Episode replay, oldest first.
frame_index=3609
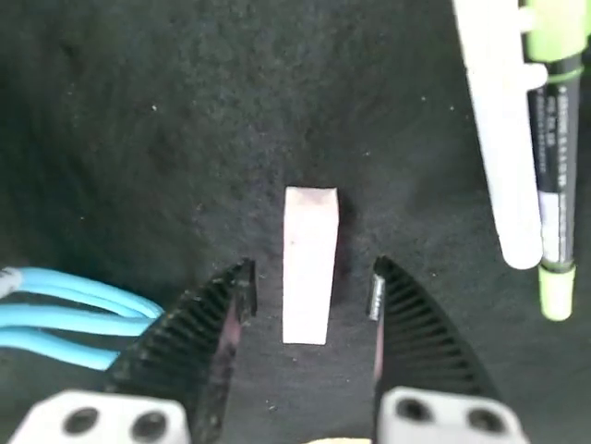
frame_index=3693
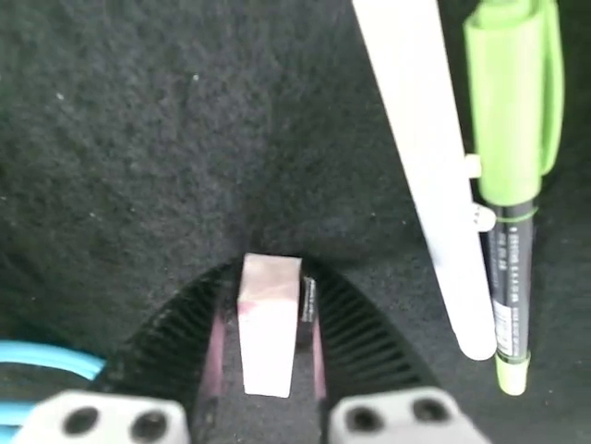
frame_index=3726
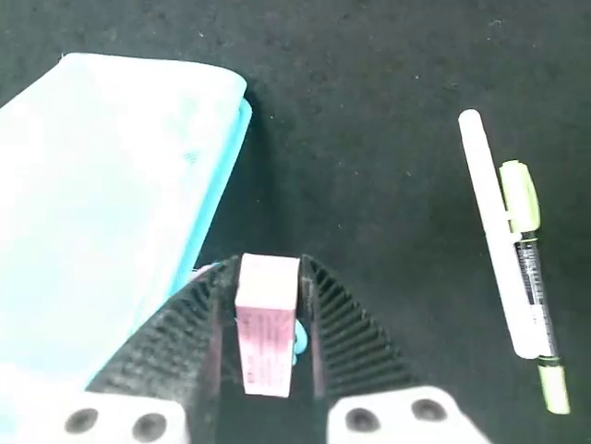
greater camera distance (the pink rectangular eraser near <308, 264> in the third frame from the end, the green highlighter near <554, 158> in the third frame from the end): pink rectangular eraser
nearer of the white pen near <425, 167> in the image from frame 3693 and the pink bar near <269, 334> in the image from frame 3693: white pen
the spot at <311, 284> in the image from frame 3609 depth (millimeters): 140
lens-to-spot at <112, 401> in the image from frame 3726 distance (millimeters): 76
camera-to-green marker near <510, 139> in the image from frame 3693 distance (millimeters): 81
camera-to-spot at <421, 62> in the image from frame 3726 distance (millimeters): 254
